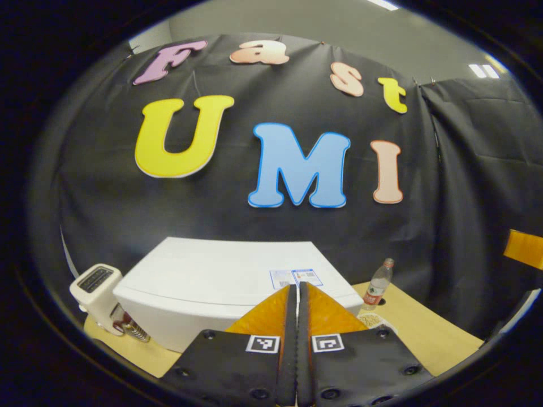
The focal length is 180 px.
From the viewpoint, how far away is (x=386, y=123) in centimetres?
62.1

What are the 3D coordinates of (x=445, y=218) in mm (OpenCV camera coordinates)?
(824, 79, 562)

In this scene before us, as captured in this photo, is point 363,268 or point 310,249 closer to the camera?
point 310,249

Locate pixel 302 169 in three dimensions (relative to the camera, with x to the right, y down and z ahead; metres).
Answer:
(0.099, -0.123, 0.566)

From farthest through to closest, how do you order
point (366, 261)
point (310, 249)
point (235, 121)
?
point (366, 261), point (235, 121), point (310, 249)

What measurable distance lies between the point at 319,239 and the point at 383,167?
16.58 inches

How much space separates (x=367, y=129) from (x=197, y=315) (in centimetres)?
82.7

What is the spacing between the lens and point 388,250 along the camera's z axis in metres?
0.625

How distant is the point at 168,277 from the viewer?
0.852 ft

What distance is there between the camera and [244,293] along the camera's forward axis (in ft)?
0.823

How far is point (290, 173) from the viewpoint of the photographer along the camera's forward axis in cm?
56.0

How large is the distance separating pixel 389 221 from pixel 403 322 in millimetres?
462

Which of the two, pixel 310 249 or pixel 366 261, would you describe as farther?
pixel 366 261

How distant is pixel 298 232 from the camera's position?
1.910 feet

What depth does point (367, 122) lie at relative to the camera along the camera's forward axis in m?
0.604

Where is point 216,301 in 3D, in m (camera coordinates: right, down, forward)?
(-0.086, 0.162, 0.224)

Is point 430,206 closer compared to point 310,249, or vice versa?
point 310,249

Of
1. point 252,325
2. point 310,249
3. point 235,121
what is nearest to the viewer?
point 252,325

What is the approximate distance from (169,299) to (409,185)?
91.5 centimetres

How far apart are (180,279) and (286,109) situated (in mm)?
623

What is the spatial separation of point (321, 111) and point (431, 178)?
65.0 cm

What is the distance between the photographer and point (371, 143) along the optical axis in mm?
606

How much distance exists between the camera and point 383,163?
24.18 inches
